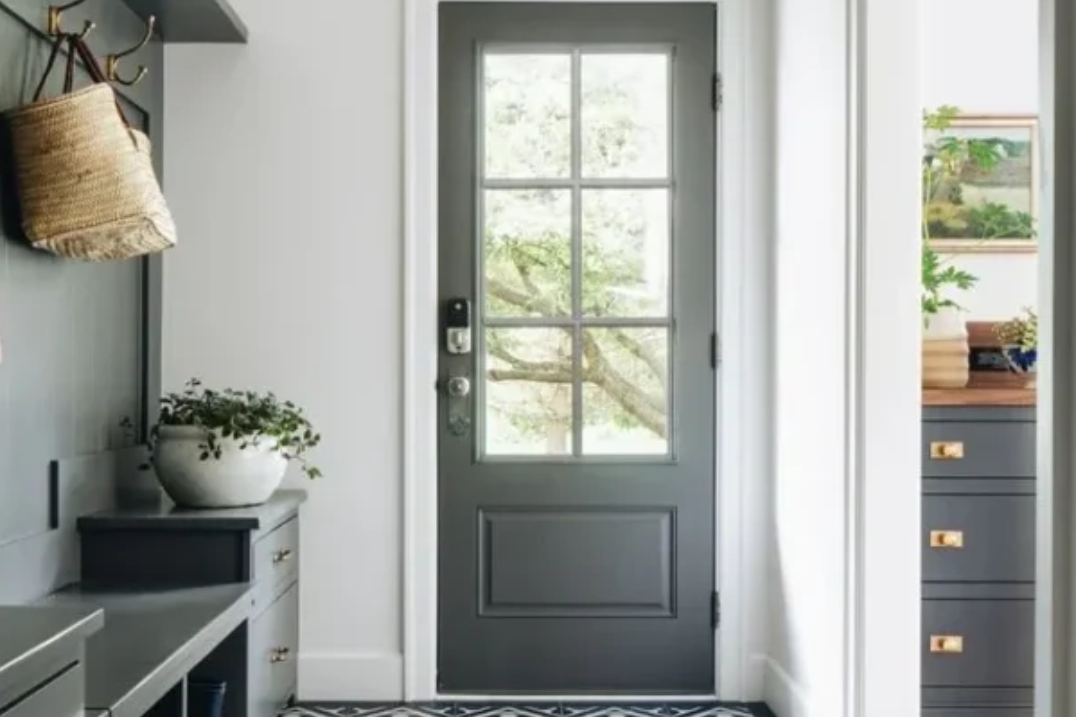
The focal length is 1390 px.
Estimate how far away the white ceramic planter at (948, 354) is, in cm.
342.4
